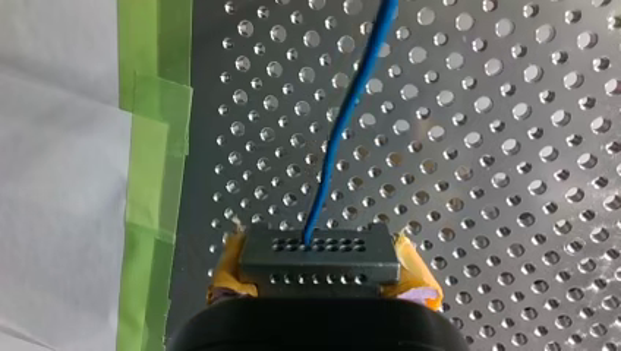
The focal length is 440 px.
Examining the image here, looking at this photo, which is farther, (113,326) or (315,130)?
(113,326)

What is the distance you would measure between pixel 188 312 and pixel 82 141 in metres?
0.146

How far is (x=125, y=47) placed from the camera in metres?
0.279

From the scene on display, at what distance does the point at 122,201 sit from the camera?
0.319 meters

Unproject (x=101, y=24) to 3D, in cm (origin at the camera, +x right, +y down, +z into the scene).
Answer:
(-13.2, -10.3, 27.9)

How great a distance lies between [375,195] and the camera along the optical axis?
272mm

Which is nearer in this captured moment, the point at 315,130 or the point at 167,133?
the point at 315,130

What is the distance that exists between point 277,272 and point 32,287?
36.0 cm

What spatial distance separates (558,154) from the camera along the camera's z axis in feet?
0.791

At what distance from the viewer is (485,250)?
26.8 cm

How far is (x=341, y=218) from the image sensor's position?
0.282m

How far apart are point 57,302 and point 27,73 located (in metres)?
0.191

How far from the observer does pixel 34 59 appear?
300 mm

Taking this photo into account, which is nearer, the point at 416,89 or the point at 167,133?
the point at 416,89

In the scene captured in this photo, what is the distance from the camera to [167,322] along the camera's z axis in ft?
1.131

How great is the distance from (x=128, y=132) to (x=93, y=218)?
0.080m

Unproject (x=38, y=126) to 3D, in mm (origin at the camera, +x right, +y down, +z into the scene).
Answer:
(-196, -44, 318)
